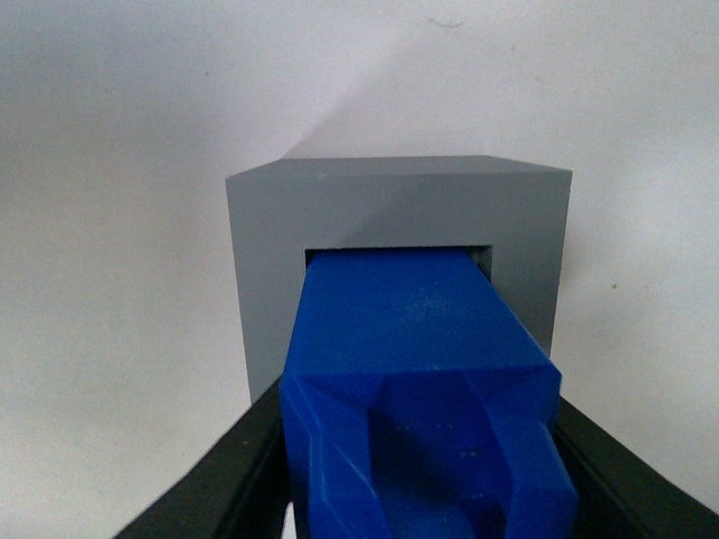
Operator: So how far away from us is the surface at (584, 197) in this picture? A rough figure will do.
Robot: Around 204 mm
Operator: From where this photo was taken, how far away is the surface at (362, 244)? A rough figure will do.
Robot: Around 113 mm
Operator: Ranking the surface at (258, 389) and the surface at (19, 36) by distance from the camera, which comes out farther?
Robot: The surface at (19, 36)
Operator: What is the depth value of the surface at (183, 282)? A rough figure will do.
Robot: Around 206 mm
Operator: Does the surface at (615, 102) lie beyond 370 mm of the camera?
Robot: No
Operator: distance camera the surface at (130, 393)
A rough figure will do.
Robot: Around 220 mm
